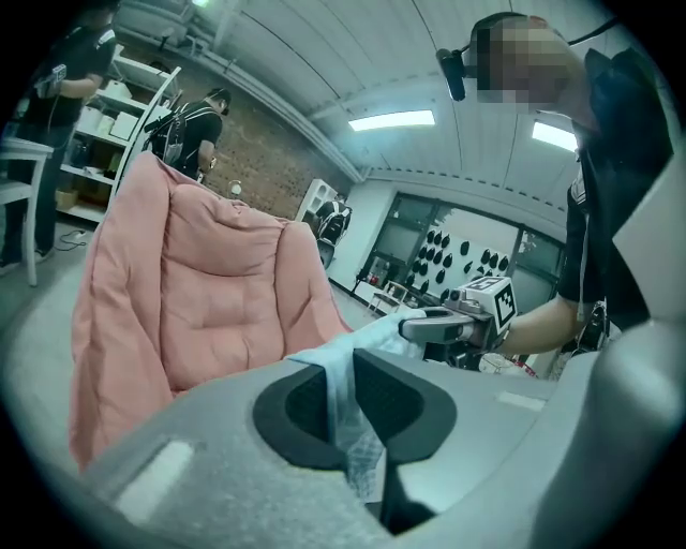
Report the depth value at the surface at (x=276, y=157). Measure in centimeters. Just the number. 238.3
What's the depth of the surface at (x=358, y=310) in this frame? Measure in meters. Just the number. 2.717
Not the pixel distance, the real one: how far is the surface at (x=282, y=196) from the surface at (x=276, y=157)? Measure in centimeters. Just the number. 73.4
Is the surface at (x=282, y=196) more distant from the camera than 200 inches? nope
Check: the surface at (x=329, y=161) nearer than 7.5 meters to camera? yep
